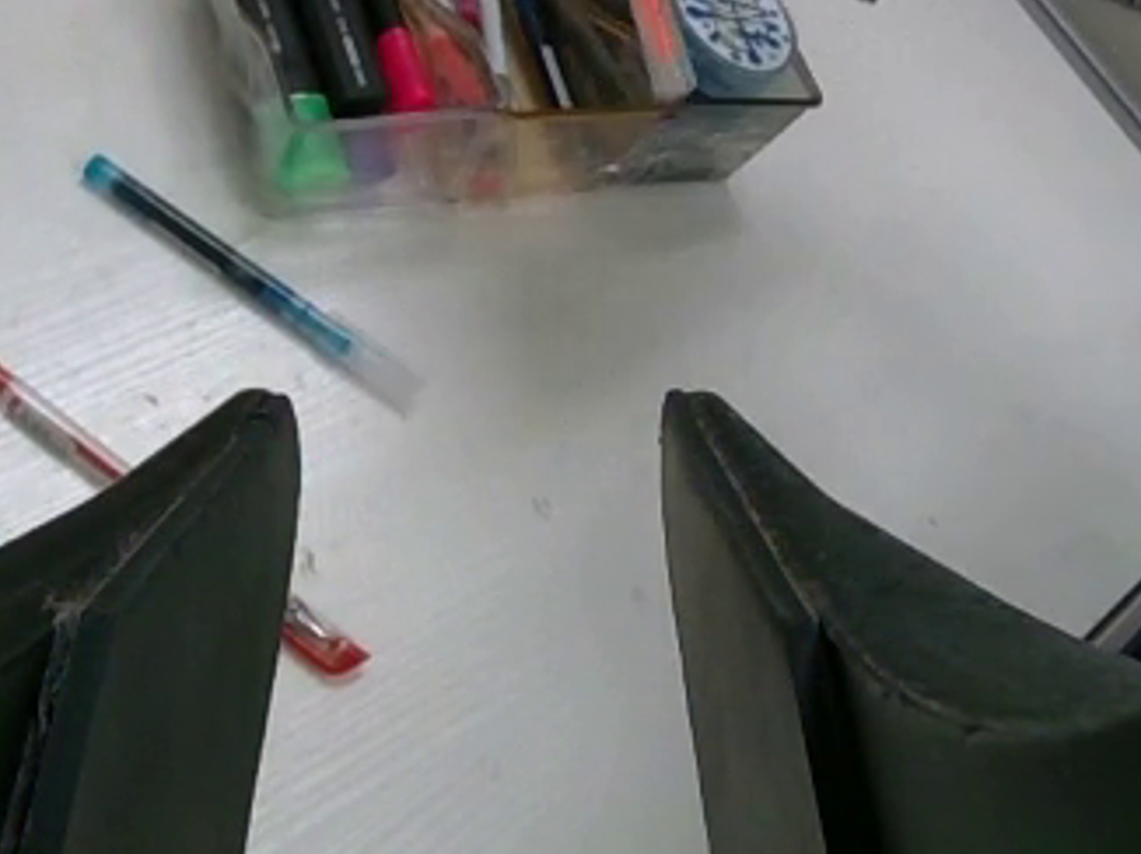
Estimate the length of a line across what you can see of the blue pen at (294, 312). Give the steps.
True size ≈ 13.8 cm
Opposite edges: (90, 166), (414, 398)
Size in pixels = √((414 - 90)² + (398 - 166)²) = 398 px
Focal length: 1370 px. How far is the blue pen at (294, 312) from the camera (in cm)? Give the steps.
Distance = focal length × true size / size in pixels = 1370 × 13.8 / 398 = 47.5 cm
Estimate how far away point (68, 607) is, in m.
0.085
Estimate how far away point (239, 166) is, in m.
0.505
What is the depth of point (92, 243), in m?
0.464
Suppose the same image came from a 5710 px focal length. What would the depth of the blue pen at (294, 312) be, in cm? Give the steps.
Distance = focal length × true size / size in pixels = 5710 × 13.8 / 398 = 198.0 cm
